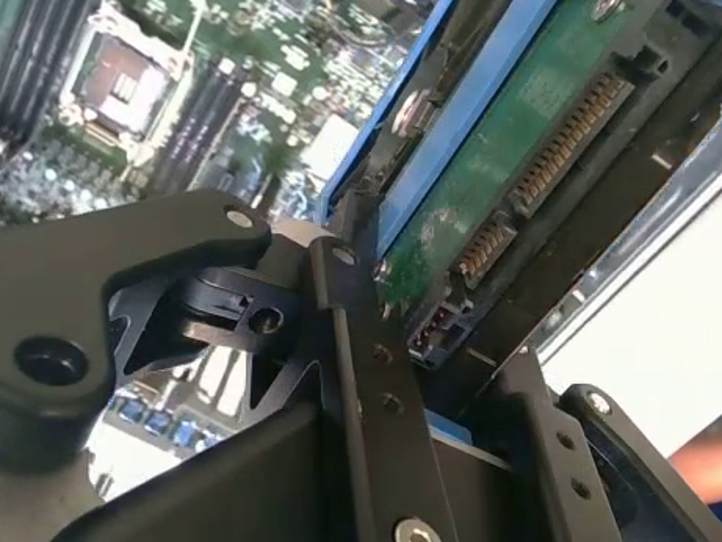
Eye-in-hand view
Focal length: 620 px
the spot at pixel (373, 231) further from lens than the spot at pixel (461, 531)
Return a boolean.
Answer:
True
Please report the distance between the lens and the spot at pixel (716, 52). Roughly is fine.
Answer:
Approx. 9 cm
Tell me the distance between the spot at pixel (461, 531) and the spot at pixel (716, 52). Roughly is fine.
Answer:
Approx. 8 cm
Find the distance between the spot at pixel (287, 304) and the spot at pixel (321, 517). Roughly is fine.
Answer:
Approx. 4 cm
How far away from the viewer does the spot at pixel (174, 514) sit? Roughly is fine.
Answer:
Approx. 6 cm
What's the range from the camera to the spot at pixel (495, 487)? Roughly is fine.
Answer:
Approx. 9 cm
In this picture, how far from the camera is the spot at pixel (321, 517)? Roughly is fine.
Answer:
Approx. 7 cm
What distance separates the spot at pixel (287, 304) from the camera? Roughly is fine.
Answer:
Approx. 11 cm
